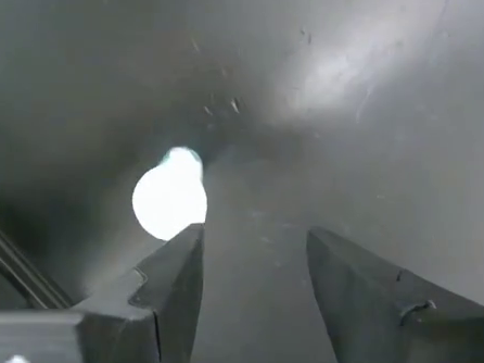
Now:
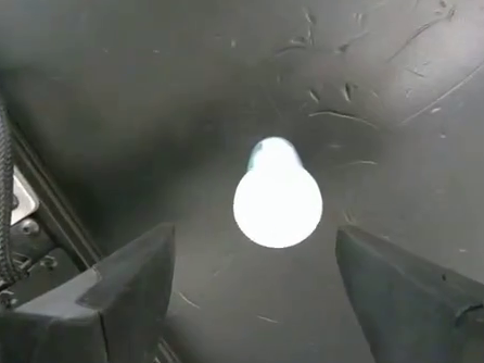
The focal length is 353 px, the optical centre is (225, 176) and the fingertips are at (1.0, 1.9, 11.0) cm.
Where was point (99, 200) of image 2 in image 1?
[28, 220]
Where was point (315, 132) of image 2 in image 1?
[215, 140]
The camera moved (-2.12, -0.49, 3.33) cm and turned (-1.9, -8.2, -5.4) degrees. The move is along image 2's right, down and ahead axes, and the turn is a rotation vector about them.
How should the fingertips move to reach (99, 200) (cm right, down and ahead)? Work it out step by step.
Match in image 1: (28, 220)
Lens distortion: small, but there's too little parallax to triangulate reliably
Estimated depth ≈ 22.2 cm
Right of the camera = (x - centre x) × depth / focal length = (99 - 225) × 22.2 / 353 = -7.9 cm
Down from the camera = (y - centre y) × depth / focal length = (200 - 176) × 22.2 / 353 = 1.5 cm
From the fingertips = (right, down, depth) - fingertips = (-7.9, 1.5, 22.2) - (1.0, 1.9, 11.0) = (-8.9, -0.4, 11.2) cm
Between the fingers? no
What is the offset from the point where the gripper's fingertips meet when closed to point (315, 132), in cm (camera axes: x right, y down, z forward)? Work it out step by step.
Match in image 1: (215, 140)
Lens distortion: small
With the camera's turn undone = (215, 140) rotated by (1.9, 8.2, 5.4) degrees = (270, 129)
Disparity in x = 270 - 315 = -45 px
Pixels from centre = 270 - 225 = 45 px
Depth = (focal length × move right - pixels from centre × move ahead) / disparity = (353 × (-2.12) - 45 × 3.33) / (-45) = (-748.36 - 149.85) / (-45) = -898.21 / (-45) = 20.0 cm
Right of the camera = (x - centre x) × depth / focal length = (315 - 225) × 20.0 / 353 = 5.1 cm
Down from the camera = (y - centre y) × depth / focal length = (132 - 176) × 20.0 / 353 = -2.5 cm
From the fingertips = (right, down, depth) - fingertips = (5.1, -2.5, 20.0) - (1.0, 1.9, 11.0) = (4.1, -4.4, 9.0) cm
Between the fingers? no
